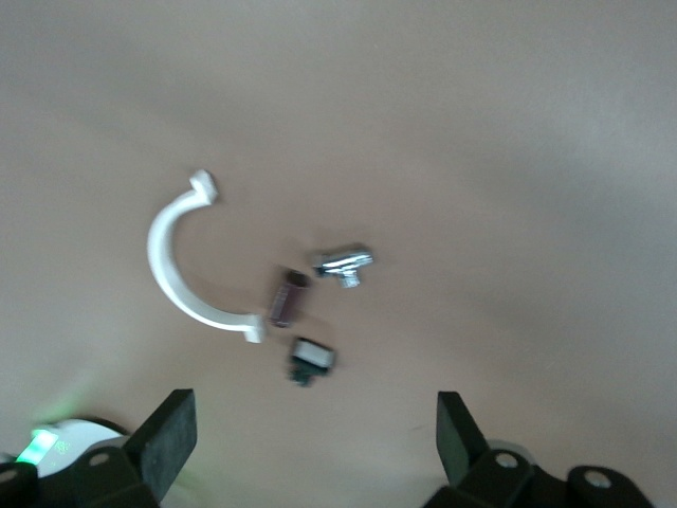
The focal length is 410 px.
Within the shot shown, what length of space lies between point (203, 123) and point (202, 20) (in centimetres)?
8.7

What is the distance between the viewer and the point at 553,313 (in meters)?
0.44

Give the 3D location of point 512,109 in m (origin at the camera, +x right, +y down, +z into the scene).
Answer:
(0.149, -0.130, 0.355)

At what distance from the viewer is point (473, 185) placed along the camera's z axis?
38.8 cm

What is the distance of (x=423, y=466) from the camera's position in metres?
0.57

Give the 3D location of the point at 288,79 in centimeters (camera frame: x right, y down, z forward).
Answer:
(-4.8, -16.0, 36.6)

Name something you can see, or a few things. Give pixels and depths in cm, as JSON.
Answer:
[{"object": "white curved clip", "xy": [170, 266], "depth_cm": 46.5}]

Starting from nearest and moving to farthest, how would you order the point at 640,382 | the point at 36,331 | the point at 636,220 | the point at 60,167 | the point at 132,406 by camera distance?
the point at 636,220, the point at 60,167, the point at 640,382, the point at 36,331, the point at 132,406

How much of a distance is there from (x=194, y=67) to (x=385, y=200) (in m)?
0.22

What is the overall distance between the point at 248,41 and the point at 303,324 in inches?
11.76

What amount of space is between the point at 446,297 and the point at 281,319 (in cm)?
18.2

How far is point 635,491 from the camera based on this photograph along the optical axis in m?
0.10

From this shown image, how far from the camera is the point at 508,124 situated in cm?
36.1

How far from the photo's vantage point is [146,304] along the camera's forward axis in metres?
0.50

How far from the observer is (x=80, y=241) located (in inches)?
18.52

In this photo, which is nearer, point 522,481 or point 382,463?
point 522,481

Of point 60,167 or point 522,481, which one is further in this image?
point 60,167

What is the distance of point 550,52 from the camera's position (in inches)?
13.09
